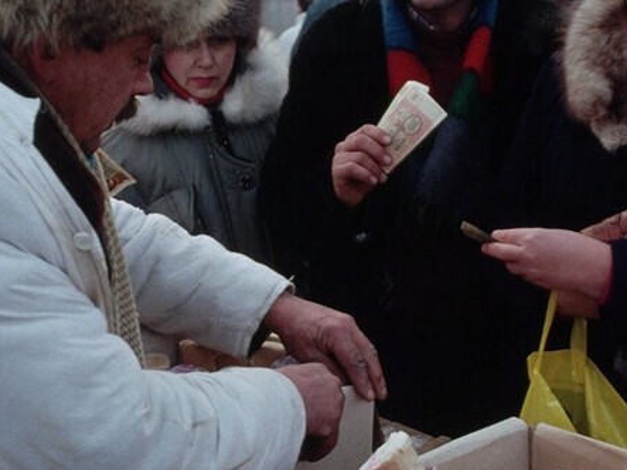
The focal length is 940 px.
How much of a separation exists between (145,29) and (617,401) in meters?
1.02

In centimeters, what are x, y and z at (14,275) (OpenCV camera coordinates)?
(-31, 4, 98)

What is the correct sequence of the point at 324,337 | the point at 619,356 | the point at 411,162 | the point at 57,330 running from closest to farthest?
the point at 57,330 → the point at 324,337 → the point at 619,356 → the point at 411,162

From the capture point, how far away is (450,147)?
2493 millimetres

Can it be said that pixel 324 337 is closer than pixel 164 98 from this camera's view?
Yes

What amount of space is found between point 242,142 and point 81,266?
188cm

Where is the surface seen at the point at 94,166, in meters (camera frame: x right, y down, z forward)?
(-0.33, -0.10, 1.38)

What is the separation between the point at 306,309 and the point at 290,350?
0.08m

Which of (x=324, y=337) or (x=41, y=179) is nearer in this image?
(x=41, y=179)

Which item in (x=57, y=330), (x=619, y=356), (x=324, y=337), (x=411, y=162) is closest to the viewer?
(x=57, y=330)

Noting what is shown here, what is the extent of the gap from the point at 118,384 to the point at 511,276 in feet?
3.68

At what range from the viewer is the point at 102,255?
1.15 metres

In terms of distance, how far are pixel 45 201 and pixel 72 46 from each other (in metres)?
0.23

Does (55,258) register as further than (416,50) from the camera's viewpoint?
No

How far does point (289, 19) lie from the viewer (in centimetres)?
1482

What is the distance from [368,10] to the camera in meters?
2.77

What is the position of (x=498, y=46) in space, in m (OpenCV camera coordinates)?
(0.51, -0.52, 2.64)

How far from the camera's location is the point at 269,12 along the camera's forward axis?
1449 centimetres

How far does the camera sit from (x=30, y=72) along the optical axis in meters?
1.20

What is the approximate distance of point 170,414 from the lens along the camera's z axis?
3.50ft

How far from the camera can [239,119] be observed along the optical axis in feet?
9.68

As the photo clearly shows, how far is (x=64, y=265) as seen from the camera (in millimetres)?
1091

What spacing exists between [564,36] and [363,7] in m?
0.82
